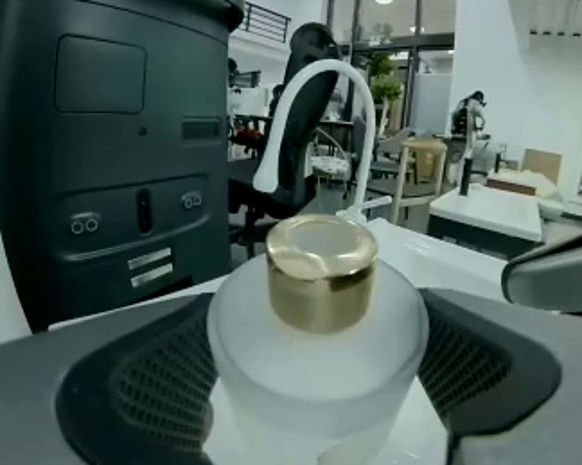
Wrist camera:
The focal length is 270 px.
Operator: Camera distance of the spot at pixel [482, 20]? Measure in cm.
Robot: Somewhere near 297.9 cm.
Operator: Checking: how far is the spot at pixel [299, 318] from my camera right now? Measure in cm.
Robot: 7.1 cm.
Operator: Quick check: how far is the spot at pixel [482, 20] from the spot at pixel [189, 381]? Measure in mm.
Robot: They're about 5597 mm apart.
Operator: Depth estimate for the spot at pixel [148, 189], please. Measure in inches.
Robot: 19.9 in.
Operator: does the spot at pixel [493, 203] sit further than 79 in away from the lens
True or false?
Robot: False.
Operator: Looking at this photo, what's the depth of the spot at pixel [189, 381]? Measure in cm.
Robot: 8.3 cm, roughly.
